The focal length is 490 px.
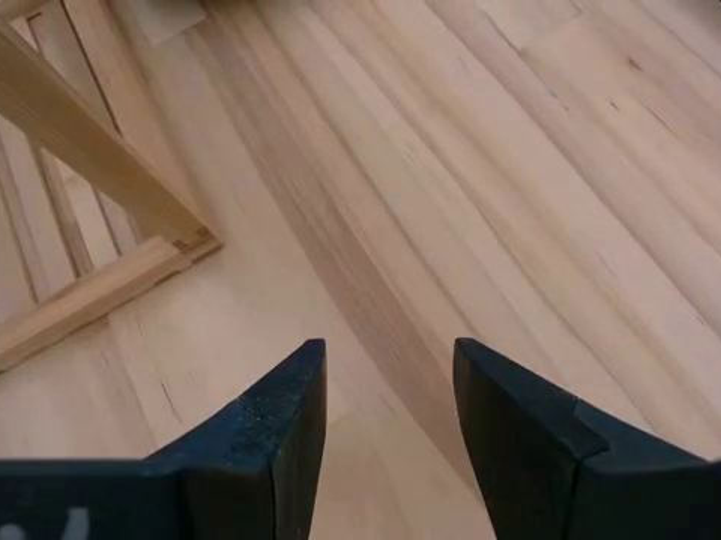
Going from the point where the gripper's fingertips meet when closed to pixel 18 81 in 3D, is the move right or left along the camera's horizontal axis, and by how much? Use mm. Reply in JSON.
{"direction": "left", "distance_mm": 109}

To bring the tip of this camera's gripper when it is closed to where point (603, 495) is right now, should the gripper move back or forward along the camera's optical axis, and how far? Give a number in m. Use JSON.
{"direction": "back", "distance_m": 0.054}

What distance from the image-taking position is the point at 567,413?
2.76 inches

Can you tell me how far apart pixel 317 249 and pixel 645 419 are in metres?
0.17

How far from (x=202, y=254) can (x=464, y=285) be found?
0.14 meters

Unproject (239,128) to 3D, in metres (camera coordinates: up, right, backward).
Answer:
(0.085, -0.073, -0.292)

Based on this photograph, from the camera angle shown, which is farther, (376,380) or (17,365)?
(17,365)

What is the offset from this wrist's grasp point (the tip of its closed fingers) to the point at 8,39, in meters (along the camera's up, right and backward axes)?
(0.083, -0.104, -0.021)

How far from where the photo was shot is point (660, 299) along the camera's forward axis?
0.760ft

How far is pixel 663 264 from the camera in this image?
0.777 feet

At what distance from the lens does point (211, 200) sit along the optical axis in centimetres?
27.7

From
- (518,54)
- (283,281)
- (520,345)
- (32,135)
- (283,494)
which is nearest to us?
(283,494)

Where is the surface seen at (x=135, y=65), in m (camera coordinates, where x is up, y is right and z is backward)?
(0.136, -0.149, -0.318)

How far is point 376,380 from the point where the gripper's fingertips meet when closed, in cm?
12.9

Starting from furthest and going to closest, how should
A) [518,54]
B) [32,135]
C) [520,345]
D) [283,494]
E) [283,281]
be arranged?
1. [518,54]
2. [283,281]
3. [520,345]
4. [32,135]
5. [283,494]

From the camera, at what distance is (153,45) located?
322 mm

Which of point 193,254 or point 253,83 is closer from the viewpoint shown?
point 193,254

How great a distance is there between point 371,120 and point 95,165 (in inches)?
6.02

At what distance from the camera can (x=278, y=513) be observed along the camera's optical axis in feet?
0.20

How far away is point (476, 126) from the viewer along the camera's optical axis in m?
0.27

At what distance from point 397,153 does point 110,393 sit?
0.655ft

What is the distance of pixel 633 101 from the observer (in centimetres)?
26.7

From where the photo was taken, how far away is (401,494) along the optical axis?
0.22m

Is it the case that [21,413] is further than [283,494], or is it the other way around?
[21,413]

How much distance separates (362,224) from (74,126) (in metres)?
0.14

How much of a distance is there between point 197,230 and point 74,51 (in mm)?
183

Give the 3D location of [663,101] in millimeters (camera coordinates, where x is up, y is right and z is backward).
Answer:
(91, 164, -265)
